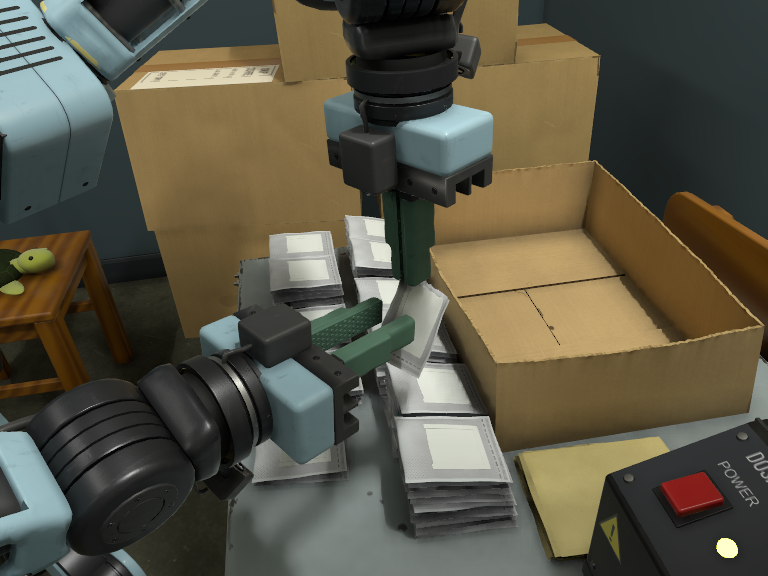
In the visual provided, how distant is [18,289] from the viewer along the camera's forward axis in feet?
4.807

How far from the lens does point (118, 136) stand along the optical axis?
203.6 centimetres

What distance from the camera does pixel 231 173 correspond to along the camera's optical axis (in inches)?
43.14

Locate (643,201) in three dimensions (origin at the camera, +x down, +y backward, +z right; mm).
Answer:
(-223, -1600, 669)

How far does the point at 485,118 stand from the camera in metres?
0.376

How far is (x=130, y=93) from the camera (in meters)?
1.030

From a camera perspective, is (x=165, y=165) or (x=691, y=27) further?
(x=691, y=27)

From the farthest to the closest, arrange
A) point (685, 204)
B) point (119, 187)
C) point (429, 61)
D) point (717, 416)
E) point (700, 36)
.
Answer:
point (119, 187)
point (700, 36)
point (685, 204)
point (717, 416)
point (429, 61)

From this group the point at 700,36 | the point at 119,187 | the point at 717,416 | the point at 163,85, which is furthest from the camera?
the point at 119,187

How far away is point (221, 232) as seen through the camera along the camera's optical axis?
1.152 m

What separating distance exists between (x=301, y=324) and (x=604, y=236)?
25.03 inches

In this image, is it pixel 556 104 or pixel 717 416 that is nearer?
pixel 717 416

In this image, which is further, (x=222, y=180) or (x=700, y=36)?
(x=700, y=36)

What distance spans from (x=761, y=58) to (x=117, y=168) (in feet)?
6.089

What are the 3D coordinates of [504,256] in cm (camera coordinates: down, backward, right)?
(-4.6, -90.0, 17.5)

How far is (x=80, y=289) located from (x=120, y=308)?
238 mm

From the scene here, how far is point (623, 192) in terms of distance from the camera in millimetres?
818

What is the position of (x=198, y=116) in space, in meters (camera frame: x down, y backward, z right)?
(-0.289, -1.048, -0.313)

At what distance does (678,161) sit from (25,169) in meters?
1.340

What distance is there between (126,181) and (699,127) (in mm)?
1747

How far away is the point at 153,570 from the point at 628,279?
3.787 ft

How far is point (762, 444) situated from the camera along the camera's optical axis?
1.339ft

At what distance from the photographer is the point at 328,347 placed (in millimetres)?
453
